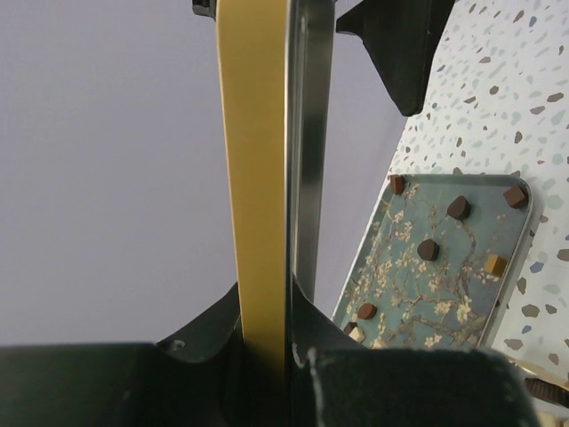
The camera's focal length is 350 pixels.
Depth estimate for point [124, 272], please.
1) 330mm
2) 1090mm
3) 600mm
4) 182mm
3)
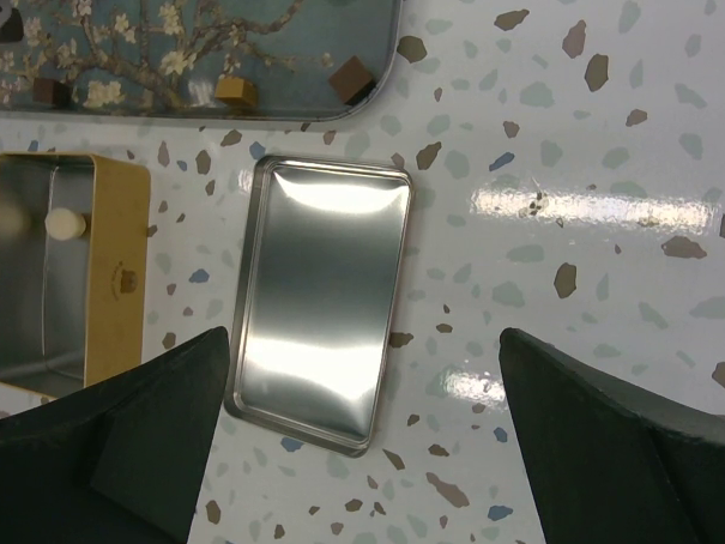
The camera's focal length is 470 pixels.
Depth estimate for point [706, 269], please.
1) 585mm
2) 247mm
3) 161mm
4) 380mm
2)
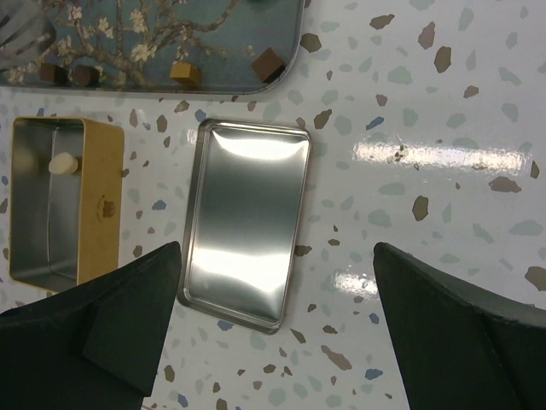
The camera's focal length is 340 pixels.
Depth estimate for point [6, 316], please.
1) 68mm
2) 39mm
1)
